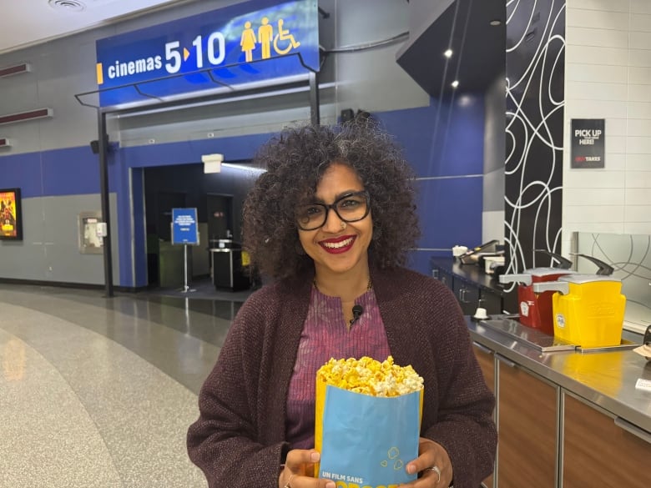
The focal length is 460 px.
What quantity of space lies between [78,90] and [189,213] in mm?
3541

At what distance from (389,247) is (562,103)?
5.56ft

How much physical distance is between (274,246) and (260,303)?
161mm

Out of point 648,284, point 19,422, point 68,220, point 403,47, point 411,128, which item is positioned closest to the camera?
point 648,284

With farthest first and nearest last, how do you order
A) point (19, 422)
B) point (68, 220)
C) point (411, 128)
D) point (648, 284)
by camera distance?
point (68, 220) → point (411, 128) → point (19, 422) → point (648, 284)

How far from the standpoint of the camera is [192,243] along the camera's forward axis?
968cm

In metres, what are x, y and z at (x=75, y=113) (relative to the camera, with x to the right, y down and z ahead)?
(-5.34, -2.78, 9.90)

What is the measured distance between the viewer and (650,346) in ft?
5.63

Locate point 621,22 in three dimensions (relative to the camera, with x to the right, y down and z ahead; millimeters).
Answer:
(1521, -1137, 2381)

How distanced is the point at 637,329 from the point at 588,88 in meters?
1.23

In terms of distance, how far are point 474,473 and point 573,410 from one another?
0.74 meters

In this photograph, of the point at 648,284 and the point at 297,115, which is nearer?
the point at 648,284

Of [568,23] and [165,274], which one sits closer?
[568,23]

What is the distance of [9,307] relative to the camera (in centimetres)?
808

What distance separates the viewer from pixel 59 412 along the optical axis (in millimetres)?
3627

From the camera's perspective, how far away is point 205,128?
8.54 m

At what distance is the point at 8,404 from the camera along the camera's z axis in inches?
150

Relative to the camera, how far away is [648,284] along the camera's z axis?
2.17 metres

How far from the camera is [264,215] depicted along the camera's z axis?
129cm

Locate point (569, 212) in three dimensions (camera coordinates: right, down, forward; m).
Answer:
(1.28, -0.17, 2.43)

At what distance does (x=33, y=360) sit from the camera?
496 cm

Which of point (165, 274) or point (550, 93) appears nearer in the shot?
point (550, 93)

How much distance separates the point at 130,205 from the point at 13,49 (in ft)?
16.5
